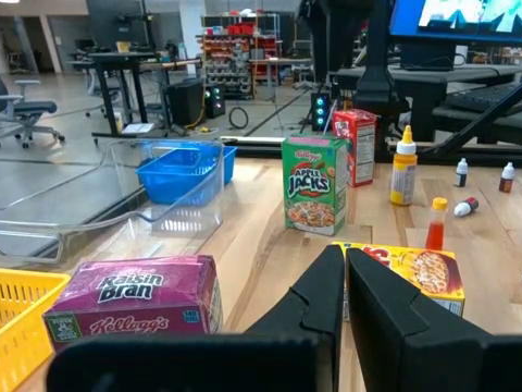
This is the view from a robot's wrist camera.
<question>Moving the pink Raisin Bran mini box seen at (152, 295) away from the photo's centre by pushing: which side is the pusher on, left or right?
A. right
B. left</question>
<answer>A. right</answer>
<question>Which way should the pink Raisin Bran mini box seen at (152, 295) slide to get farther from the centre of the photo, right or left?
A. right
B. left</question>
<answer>B. left</answer>
